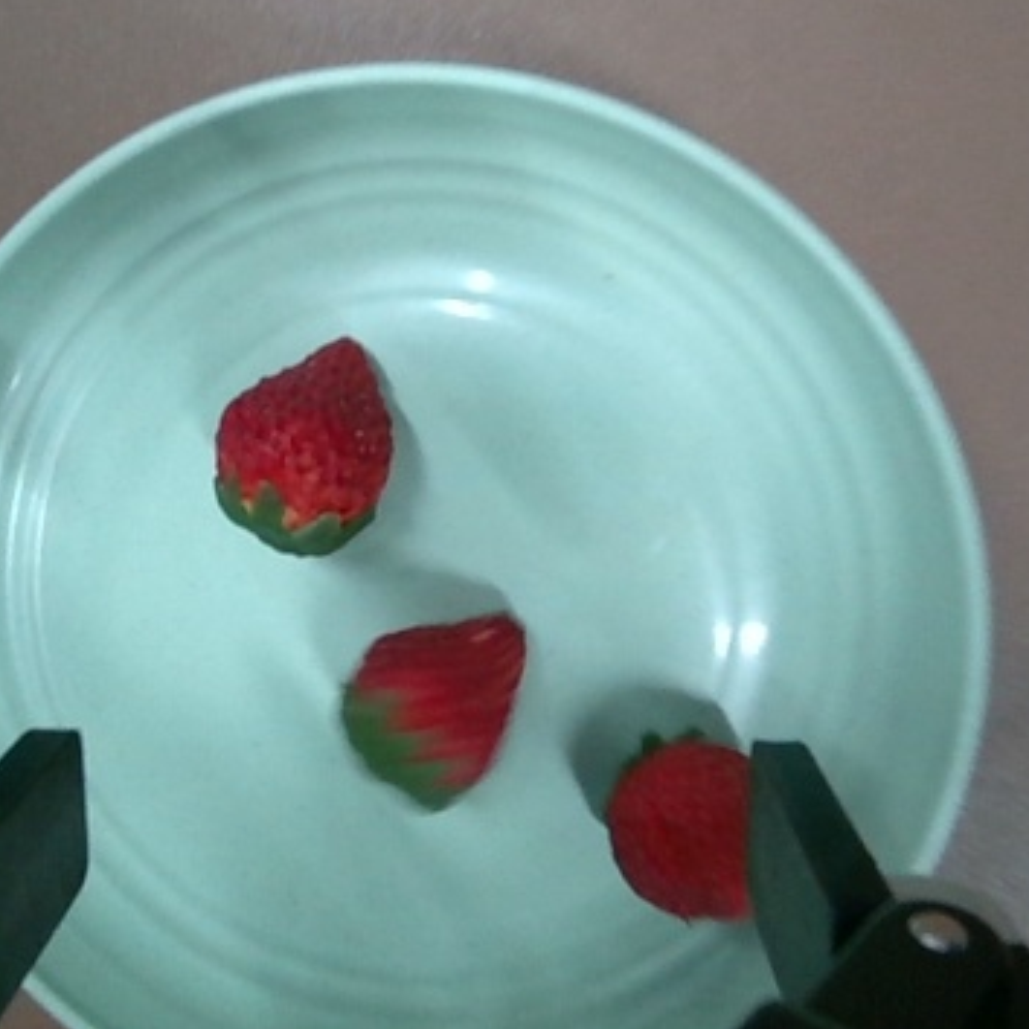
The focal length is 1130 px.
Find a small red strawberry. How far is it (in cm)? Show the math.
Position in the image: (675, 815)
Edges: (677, 739), (677, 914)
Size in pixels = 914 - 739 = 175 px
Real size: about 3.0 cm
Depth = focal length * real size / size in pixels = 1130 * 3.0 / 175 = 19.4 cm
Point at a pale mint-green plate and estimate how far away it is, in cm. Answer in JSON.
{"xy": [675, 449], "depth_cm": 21.5}
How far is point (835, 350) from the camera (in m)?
0.200
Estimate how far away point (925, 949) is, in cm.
10.2
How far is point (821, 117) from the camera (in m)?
0.211
